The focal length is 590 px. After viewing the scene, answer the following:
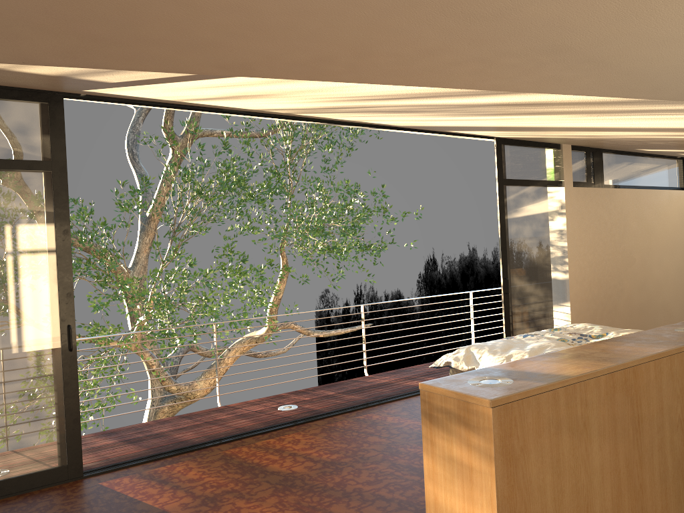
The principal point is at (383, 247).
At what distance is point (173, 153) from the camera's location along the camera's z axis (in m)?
12.6

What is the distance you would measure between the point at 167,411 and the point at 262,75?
443 inches

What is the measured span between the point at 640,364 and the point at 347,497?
1.95m

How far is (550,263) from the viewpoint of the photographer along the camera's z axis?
21.9ft

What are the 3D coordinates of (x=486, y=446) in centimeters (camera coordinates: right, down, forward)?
(29, 55, 165)

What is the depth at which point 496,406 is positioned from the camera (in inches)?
64.5

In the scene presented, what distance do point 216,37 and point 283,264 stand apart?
29.1ft

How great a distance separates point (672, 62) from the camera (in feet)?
7.87

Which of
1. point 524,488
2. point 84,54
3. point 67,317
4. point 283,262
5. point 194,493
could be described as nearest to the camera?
point 524,488

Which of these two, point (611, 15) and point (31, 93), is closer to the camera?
point (611, 15)

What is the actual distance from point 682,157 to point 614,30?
7.44 m

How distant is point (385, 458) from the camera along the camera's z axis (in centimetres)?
390

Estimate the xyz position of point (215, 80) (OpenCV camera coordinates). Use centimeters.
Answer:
(-83, -83, 293)

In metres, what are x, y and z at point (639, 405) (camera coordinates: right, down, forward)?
(0.89, 0.55, 2.06)

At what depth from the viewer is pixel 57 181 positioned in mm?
3763

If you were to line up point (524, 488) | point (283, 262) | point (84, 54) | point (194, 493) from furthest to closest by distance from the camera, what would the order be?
point (283, 262) > point (194, 493) > point (84, 54) > point (524, 488)

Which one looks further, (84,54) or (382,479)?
(382,479)

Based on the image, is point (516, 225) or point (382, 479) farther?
point (516, 225)

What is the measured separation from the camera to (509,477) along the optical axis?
65.2 inches

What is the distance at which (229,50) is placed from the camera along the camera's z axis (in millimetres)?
2446

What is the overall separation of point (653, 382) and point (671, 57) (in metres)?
1.27

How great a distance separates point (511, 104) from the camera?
3329 mm

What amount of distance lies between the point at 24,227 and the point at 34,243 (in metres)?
0.11
